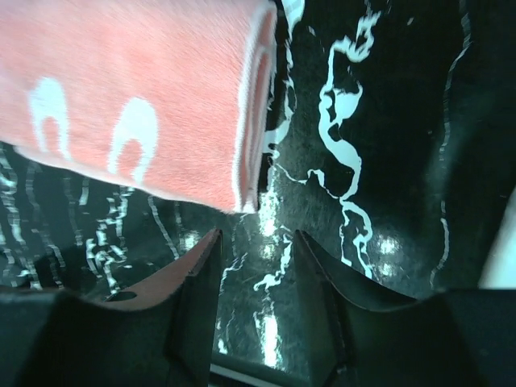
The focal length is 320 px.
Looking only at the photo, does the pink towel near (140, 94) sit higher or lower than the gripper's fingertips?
higher
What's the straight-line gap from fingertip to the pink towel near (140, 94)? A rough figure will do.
~5 inches
